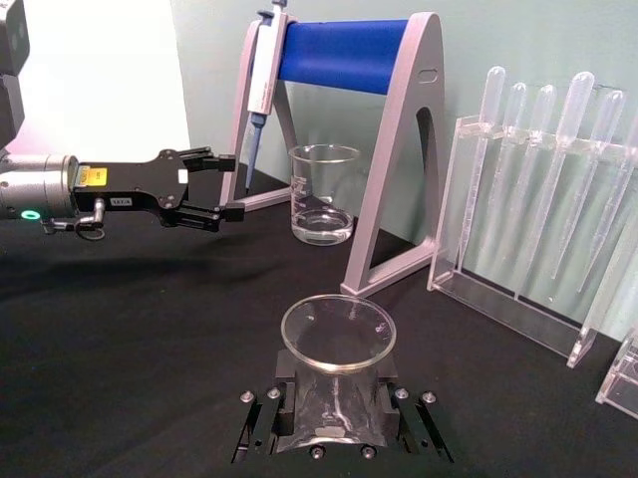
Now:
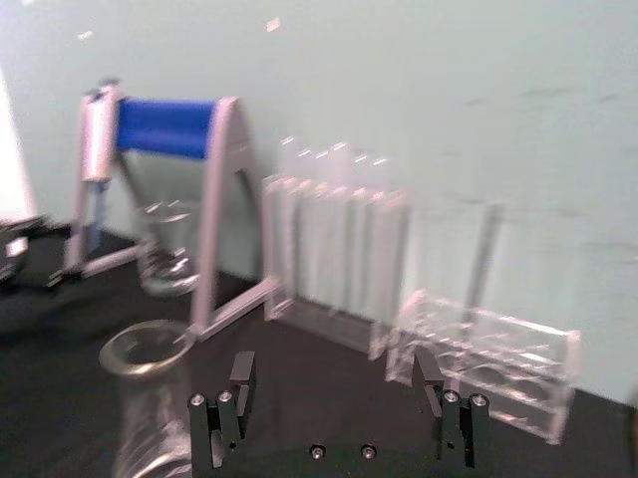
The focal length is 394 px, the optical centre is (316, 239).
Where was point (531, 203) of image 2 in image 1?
out of view
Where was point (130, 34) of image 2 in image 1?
out of view
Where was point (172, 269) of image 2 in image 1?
[323, 216]
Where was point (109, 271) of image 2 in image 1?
[258, 211]
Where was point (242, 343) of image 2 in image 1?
[400, 313]
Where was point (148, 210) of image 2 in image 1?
[306, 149]
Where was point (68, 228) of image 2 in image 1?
[234, 160]
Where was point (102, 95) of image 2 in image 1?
[271, 17]
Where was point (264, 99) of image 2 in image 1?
[462, 18]
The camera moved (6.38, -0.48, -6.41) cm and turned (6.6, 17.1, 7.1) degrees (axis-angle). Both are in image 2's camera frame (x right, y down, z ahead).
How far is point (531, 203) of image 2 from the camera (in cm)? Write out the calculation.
In image 1: out of view, so can't triangulate
Depth ≈ 37.3 cm
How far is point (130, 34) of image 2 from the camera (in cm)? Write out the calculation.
In image 1: out of view, so can't triangulate
Depth ≈ 61.7 cm
